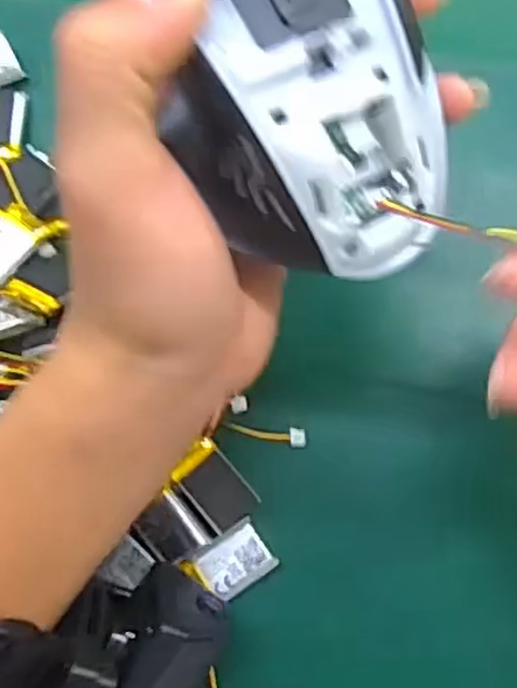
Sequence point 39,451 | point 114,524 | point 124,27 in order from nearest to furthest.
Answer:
point 124,27, point 39,451, point 114,524

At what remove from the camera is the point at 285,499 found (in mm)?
283

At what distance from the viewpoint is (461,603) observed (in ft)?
0.896

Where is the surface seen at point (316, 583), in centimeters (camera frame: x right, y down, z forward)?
(2.3, 9.0, 28.0)

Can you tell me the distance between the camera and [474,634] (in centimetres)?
27.0

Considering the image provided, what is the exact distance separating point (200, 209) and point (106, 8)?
0.157 feet

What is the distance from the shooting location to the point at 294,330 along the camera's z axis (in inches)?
11.12

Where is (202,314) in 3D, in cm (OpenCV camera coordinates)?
(-1.3, -0.8, 18.2)

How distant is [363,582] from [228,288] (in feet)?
0.478

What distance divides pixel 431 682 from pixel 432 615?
2.3cm

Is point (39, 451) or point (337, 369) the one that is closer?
point (39, 451)

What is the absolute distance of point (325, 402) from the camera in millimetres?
284

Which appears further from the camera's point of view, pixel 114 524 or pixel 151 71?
pixel 114 524

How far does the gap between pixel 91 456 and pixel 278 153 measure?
9.7cm

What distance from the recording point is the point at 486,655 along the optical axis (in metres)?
0.268

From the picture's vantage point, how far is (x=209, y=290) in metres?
0.181

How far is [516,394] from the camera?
17.8cm

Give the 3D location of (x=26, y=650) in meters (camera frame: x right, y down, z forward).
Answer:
(-0.065, 0.086, 0.223)

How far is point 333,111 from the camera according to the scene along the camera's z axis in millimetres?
173

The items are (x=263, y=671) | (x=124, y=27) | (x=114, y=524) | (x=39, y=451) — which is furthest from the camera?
(x=263, y=671)

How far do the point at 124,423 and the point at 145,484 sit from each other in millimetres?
29

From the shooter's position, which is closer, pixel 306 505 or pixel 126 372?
pixel 126 372

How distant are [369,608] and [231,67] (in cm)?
20.5
